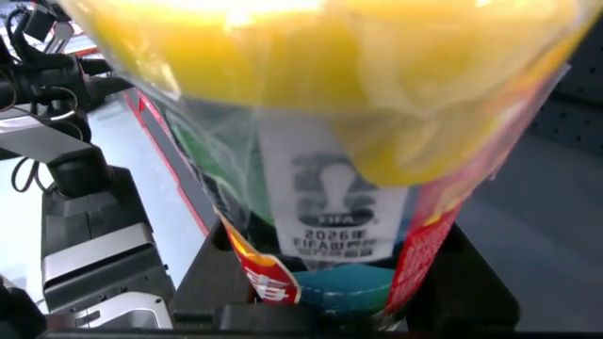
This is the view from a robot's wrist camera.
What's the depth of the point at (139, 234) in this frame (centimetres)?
From the viewpoint of this photo, the point at (139, 234) is 46.2 cm away.
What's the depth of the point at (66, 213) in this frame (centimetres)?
From the viewpoint of this photo, the point at (66, 213) is 49.0 cm away.
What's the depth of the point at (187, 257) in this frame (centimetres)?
From the viewpoint of this photo, the point at (187, 257) is 117.8 cm away.
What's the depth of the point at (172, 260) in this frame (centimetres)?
From the viewpoint of this photo, the point at (172, 260) is 117.6 cm away.
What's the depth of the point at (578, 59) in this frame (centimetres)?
From the viewpoint of this photo, the point at (578, 59) is 34.0 cm away.
